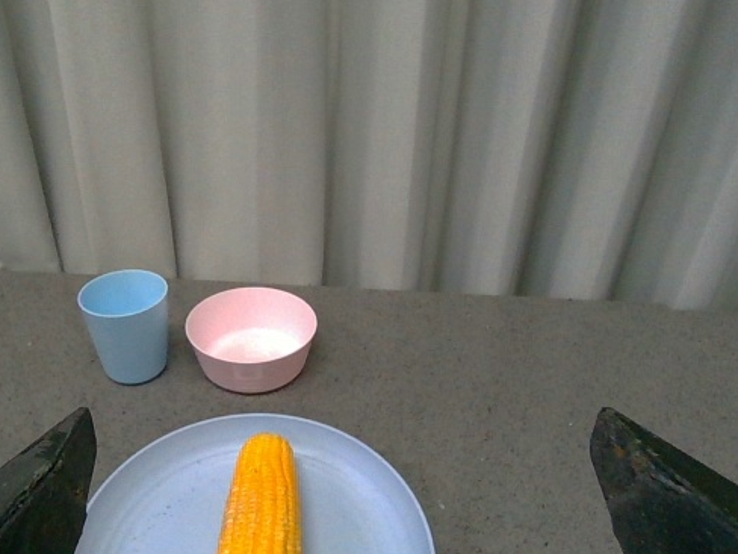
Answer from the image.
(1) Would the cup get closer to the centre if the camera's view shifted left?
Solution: yes
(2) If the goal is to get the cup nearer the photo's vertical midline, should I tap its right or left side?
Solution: left
